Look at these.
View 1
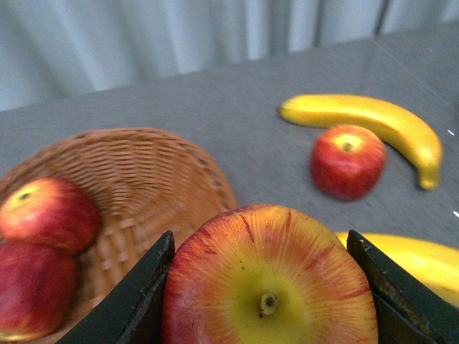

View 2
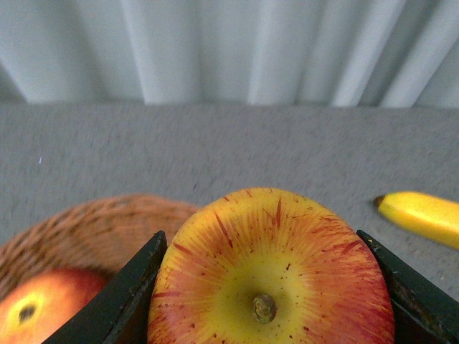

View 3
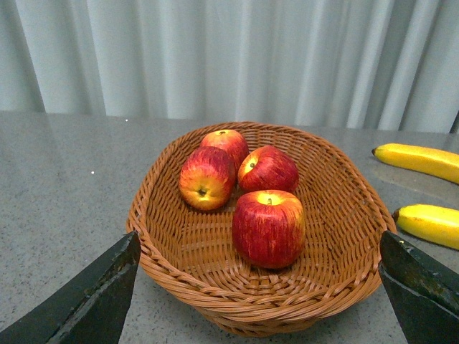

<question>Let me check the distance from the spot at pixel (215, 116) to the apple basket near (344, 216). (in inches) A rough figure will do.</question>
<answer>19 inches</answer>
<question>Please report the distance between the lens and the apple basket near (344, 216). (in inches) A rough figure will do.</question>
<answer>12 inches</answer>
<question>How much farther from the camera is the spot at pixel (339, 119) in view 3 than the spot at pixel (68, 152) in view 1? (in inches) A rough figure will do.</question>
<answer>15 inches</answer>
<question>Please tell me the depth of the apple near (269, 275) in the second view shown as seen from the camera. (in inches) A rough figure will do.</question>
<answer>3 inches</answer>
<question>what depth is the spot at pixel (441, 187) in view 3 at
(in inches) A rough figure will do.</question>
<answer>17 inches</answer>
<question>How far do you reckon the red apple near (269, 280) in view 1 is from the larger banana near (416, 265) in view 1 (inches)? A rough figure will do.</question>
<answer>8 inches</answer>
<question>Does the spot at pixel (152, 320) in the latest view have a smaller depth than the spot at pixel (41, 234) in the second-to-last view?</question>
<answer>Nope</answer>
